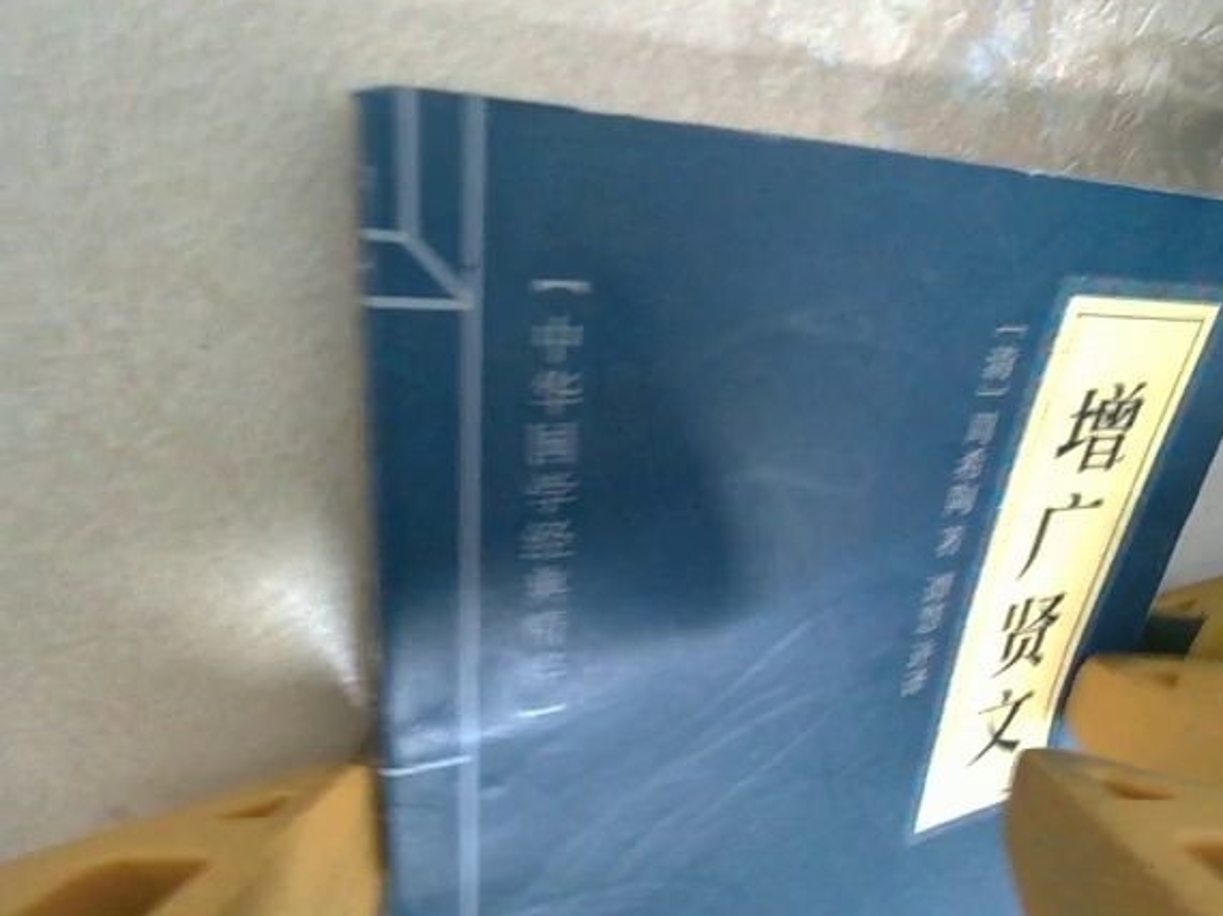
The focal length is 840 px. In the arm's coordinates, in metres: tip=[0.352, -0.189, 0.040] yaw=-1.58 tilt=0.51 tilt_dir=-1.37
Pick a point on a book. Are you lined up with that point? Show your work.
Book: pixel (730, 578)
Where the gripper would land: (643, 739)
Gap right in the picture ≈ 0.012 m
Gap up in the picture ≈ 0.020 m
Picture right, in the arm's axes = (cos(yaw), sin(yaw)) = (cos(-1.58), sin(-1.58)) = (-0.009, -1.000)
Picture up, in the arm's axes = (-sin(yaw), cos(yaw)) = (1.000, -0.009)
Move = gap right × picture right + gap up × picture up = 0.012 × (-0.009, -1.000) + 0.020 × (1.000, -0.009) = (0.020, -0.012) m
New position = tip + move = (0.352, -0.189) + (0.020, -0.012) = (0.372, -0.201) m
Length of the move = √(0.020² + (-0.012)²) = 0.023 m
Lined up (within 0.02 m)? 0.023 ≥ 0.02, so no
